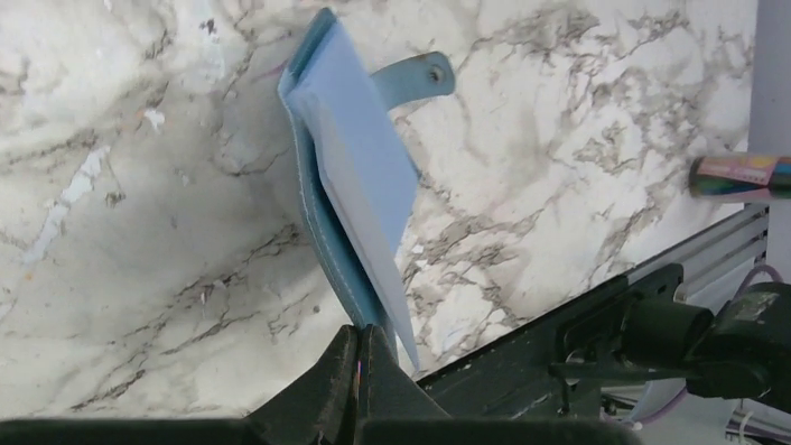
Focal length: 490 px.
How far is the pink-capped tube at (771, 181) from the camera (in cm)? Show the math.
True size ≈ 3.8 cm
Edges: (771, 156), (771, 198)
Apparent size = 198 - 156 = 42 px
Distance from the camera = focal length · true size / apparent size = 490 · 3.8 / 42 = 44.3 cm
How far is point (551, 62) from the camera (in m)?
0.337
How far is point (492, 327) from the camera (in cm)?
34.6
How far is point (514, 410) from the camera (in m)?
0.372
